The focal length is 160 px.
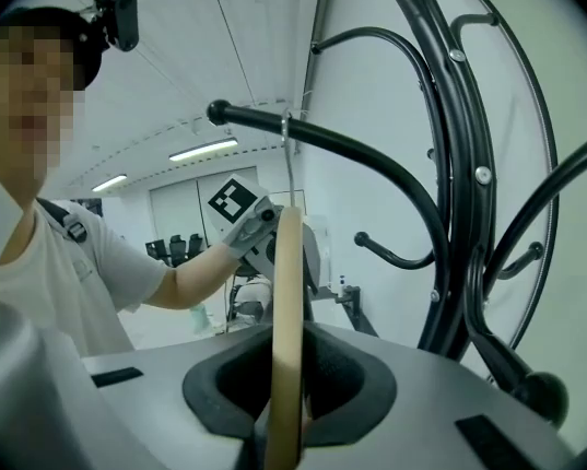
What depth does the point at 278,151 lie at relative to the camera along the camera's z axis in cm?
445.4

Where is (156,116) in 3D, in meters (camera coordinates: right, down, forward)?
(-1.982, -1.751, 1.682)

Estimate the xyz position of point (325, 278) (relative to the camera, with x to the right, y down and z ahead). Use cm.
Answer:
(40.3, 54.7, 202.8)

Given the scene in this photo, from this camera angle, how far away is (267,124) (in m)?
0.12

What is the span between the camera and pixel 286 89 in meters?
1.84

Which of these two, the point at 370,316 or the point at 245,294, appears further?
the point at 245,294

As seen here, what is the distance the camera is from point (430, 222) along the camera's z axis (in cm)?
10.9

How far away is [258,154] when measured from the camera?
14.457 ft

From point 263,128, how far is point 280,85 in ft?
8.26

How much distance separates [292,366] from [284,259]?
0.192 ft

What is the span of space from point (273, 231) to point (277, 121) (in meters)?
0.14

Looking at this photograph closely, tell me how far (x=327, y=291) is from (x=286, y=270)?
4.168 ft

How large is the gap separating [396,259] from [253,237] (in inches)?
7.35

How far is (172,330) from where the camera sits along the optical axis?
6.071ft

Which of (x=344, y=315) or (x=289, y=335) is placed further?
(x=344, y=315)

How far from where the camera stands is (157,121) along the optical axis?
1.82 meters

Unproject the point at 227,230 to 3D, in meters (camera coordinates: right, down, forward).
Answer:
(-0.085, -0.007, 0.205)

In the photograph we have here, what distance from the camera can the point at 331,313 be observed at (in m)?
1.00

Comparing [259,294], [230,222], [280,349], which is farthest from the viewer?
[259,294]

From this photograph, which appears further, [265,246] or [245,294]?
[245,294]

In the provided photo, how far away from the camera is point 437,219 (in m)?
0.11

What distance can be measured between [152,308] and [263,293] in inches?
99.03

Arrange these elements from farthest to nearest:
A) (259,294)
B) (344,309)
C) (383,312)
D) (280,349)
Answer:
(259,294) → (344,309) → (383,312) → (280,349)
